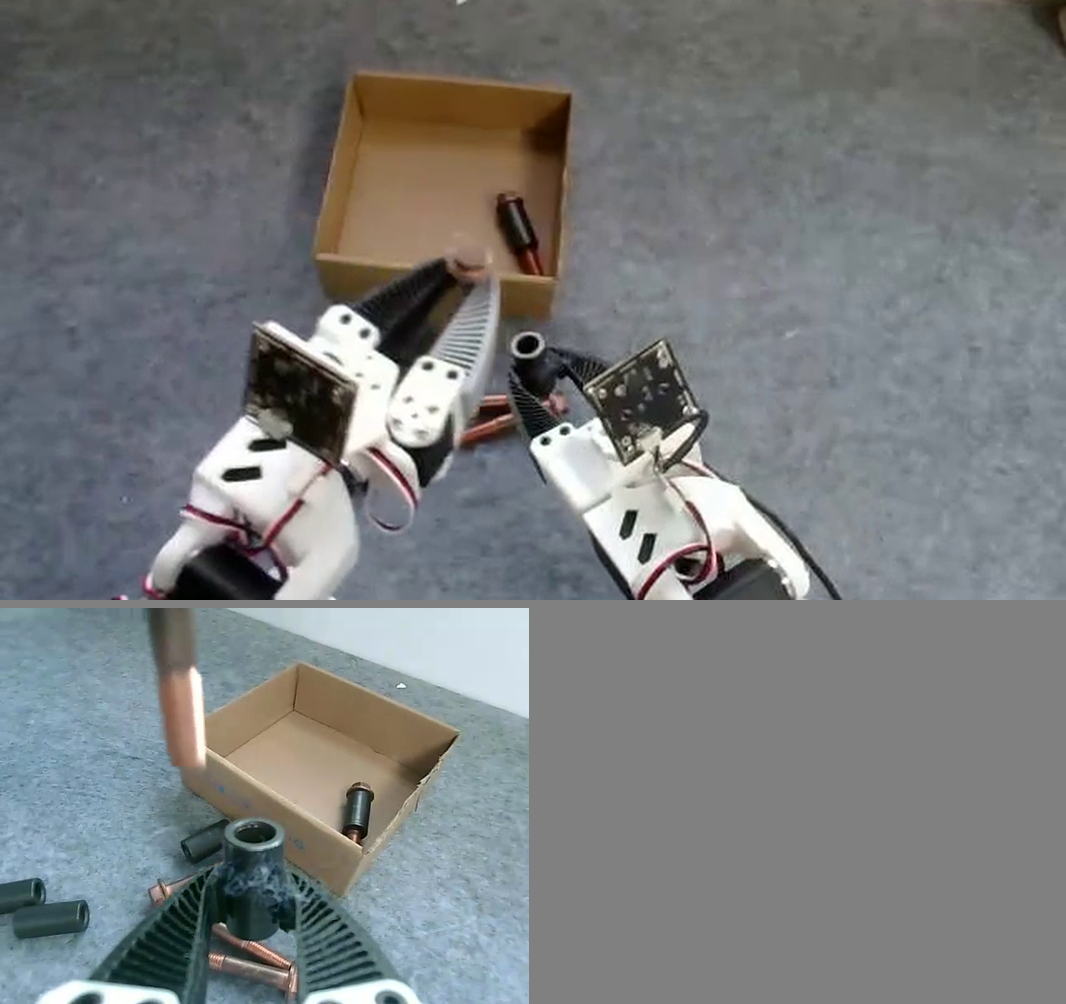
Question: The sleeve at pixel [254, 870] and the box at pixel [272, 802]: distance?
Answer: 4.7 inches

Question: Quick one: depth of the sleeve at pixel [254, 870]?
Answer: 4.2 inches

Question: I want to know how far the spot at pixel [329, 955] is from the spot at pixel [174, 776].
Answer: 9.5 inches

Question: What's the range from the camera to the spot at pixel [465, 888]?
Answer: 9.7 inches

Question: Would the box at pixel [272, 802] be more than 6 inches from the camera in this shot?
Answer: yes

